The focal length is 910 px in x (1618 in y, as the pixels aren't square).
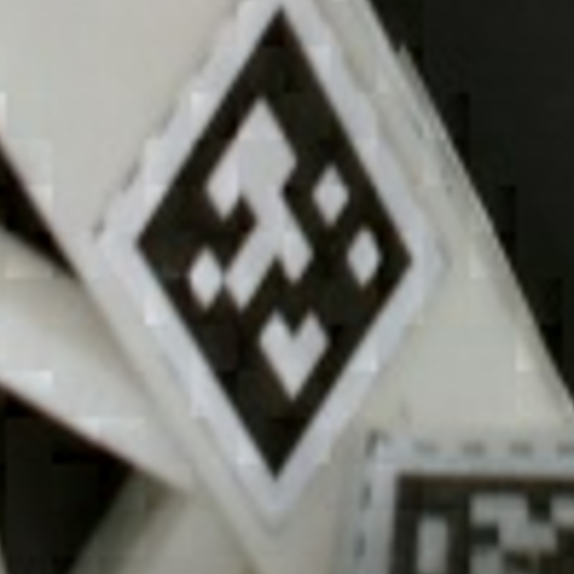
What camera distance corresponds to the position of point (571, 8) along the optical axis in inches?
7.41

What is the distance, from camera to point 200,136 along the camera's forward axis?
102mm

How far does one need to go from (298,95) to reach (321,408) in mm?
20

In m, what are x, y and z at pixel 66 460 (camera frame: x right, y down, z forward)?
(-0.046, 0.021, 0.205)

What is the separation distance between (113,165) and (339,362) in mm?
27

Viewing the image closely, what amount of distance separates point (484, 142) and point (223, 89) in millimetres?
104

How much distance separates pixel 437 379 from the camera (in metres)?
0.10

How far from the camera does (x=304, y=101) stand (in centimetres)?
10.1

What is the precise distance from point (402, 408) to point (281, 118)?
23mm

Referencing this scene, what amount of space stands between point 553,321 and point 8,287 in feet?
0.41

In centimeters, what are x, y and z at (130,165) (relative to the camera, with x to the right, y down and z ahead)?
(-1.7, -0.7, 10.3)

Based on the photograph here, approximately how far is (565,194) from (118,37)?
12.2 centimetres

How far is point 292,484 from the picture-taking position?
10.7cm

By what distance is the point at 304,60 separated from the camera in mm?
100

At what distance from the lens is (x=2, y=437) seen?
0.20 m

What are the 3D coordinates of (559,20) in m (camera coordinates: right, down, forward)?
(0.057, -0.032, 0.189)

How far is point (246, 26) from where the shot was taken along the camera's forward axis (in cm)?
10.0

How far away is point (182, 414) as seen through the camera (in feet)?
0.35
